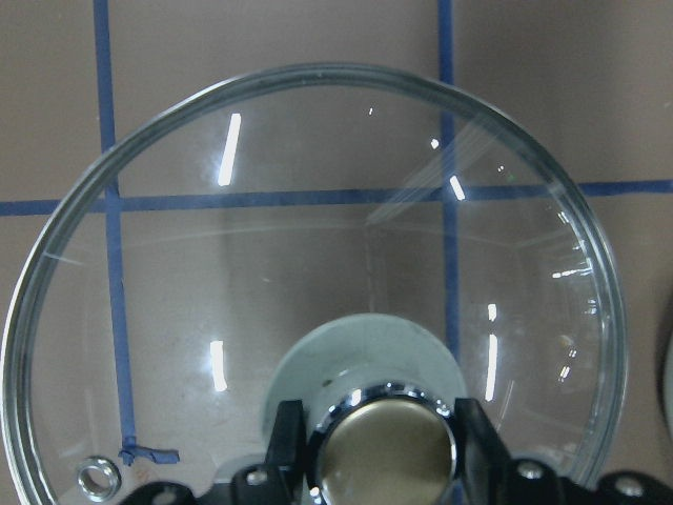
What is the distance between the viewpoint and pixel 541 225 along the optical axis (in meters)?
0.338

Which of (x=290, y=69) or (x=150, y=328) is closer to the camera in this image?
(x=290, y=69)

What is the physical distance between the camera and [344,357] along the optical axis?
0.168m

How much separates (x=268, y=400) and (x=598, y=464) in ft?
0.512

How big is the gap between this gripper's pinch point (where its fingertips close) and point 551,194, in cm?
12.2

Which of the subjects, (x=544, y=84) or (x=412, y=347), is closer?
(x=412, y=347)

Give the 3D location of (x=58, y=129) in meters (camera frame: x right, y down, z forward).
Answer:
(-0.188, -0.081, 0.323)

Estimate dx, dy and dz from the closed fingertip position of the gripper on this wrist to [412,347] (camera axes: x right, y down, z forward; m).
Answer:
(0.013, -0.025, 0.010)

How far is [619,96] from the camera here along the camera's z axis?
0.331m

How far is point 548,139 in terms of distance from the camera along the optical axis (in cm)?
33.3

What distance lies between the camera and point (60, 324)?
13.12 inches

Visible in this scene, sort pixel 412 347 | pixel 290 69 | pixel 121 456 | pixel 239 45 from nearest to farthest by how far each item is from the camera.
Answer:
pixel 412 347, pixel 290 69, pixel 239 45, pixel 121 456

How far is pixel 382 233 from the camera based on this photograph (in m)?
0.334

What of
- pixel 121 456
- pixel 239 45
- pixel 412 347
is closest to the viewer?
pixel 412 347

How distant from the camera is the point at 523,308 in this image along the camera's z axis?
0.342m

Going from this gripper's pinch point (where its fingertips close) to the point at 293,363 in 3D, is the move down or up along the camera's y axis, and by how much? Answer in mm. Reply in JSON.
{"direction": "up", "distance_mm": 19}

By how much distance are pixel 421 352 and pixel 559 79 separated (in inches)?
9.88

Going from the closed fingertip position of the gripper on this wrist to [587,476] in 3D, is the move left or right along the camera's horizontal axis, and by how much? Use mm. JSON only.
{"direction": "right", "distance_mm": 98}

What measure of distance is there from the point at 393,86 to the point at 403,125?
0.413 feet

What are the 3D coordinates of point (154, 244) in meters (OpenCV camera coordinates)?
(-0.127, -0.005, 0.330)

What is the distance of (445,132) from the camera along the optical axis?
0.330 meters

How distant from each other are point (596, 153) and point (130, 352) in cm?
35.0

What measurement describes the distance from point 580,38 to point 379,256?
0.657ft

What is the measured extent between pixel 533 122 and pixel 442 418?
0.256 metres

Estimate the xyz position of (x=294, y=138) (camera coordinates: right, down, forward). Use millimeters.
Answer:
(-31, -76, 327)

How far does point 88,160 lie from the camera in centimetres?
32.5
